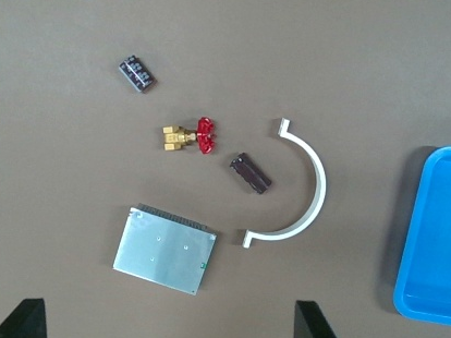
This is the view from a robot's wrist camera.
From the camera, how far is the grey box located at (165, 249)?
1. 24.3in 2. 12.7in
1.

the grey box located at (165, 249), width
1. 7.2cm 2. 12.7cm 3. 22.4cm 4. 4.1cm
2.

